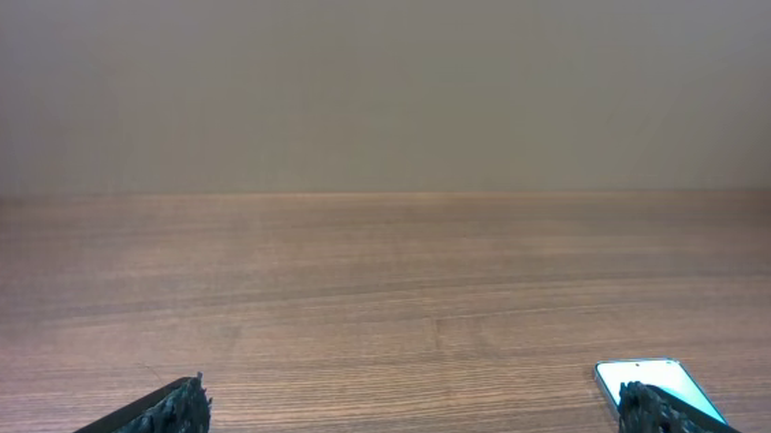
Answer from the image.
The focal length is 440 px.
From the fingertips, the distance to the phone comes to 304 millimeters.
